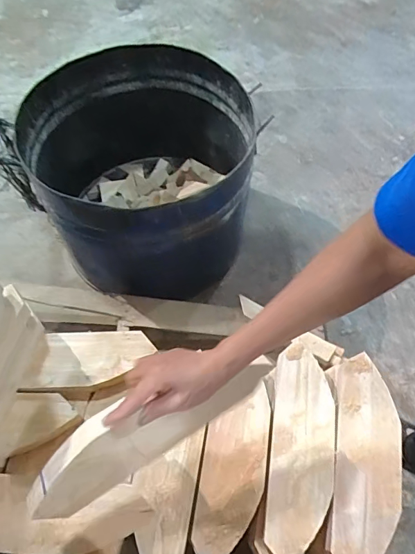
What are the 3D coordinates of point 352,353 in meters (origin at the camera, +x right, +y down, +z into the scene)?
(0.390, 0.203, 1.130)

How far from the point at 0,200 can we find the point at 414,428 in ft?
4.419

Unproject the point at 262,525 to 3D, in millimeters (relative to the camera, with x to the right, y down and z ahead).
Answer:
(78, 350, 586)

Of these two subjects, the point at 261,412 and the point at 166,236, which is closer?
the point at 261,412

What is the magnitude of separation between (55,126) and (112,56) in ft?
0.809

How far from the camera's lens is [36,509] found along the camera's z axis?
1.554 feet

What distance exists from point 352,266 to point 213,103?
0.966 m

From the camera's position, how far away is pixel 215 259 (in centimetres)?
124.6

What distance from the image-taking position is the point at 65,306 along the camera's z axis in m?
1.083

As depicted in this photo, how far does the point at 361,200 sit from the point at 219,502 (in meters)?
1.100

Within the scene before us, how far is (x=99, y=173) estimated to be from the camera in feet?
4.547

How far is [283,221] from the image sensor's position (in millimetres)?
1370

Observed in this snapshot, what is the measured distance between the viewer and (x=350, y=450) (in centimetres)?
62.9

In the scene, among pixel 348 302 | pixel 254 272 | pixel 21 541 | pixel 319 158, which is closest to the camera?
pixel 348 302

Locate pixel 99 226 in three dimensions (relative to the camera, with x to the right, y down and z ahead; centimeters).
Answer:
(-22.6, -10.5, 88.6)

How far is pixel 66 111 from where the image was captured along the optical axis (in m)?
1.139

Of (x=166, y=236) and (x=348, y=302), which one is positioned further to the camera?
(x=166, y=236)

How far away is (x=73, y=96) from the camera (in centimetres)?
116.3

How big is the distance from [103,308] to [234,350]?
0.677 m

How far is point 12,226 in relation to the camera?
132.3 centimetres

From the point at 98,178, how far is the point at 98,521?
3.488 ft

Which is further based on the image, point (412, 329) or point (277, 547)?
point (412, 329)

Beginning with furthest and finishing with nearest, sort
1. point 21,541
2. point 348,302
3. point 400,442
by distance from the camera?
point 400,442 → point 21,541 → point 348,302
